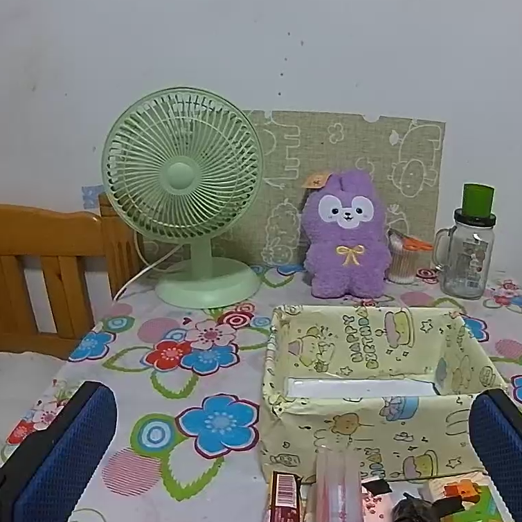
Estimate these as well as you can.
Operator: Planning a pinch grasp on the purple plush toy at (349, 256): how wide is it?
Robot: 12.5 cm
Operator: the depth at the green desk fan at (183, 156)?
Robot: 51.3 cm
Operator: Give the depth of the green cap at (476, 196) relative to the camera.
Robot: 62.6 cm
